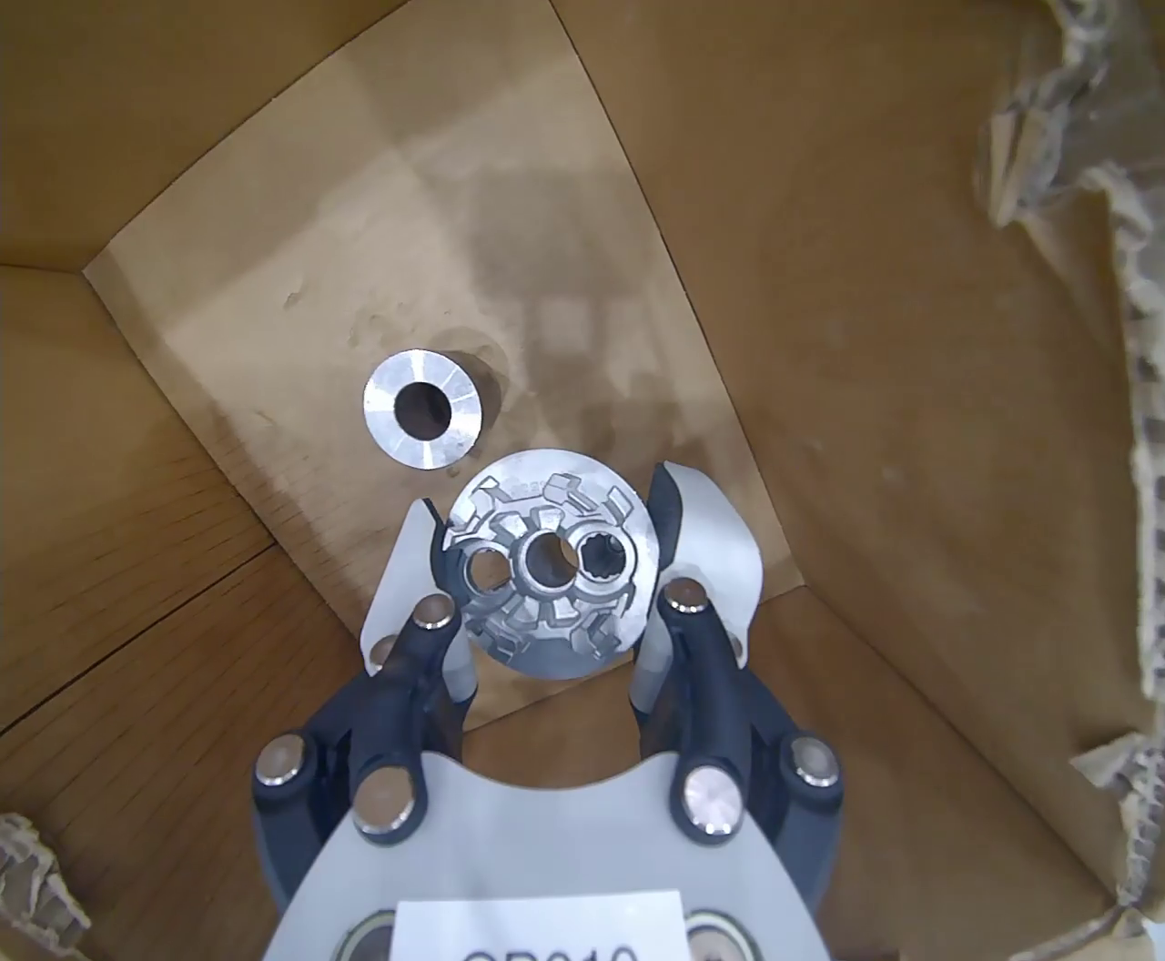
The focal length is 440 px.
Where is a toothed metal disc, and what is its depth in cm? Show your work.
Position in the image: (572, 531)
Opposite edges: (530, 450), (580, 676)
Size in pixels = √((580 − 530)² + (676 − 450)²) = 231 px
Actual size ≈ 5.9 cm
Depth = focal length × actual size / size in pixels = 440 × 5.9 / 231 = 11.2 cm
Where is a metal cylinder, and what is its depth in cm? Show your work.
Position in the image: (422, 401)
Opposite edges: (423, 349), (423, 469)
Size in pixels = 469 − 349 = 120 px
Actual size ≈ 3.9 cm
Depth = focal length × actual size / size in pixels = 440 × 3.9 / 120 = 14.3 cm
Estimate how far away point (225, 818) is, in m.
0.153
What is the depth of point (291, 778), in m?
0.069
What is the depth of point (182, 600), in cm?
16.5
